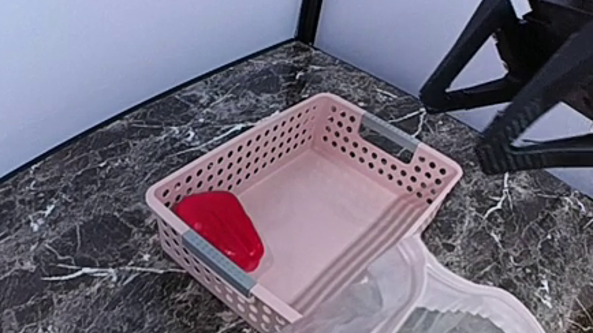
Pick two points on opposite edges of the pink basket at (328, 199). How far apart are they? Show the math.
True span ≈ 19.6 cm
Edges: (253, 126), (358, 271)
Span in pixels = √((358 − 253)² + (271 − 126)²) = 179 px
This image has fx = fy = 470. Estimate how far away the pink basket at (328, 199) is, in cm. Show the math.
Distance from the camera = focal length × true span / span in pixels = 470 × 19.6 / 179 = 51.5 cm
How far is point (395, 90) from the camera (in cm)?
80.7
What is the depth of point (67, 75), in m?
0.533
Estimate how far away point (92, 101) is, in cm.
59.1
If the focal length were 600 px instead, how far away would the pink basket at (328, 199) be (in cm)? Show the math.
Distance from the camera = focal length × true span / span in pixels = 600 × 19.6 / 179 = 65.7 cm
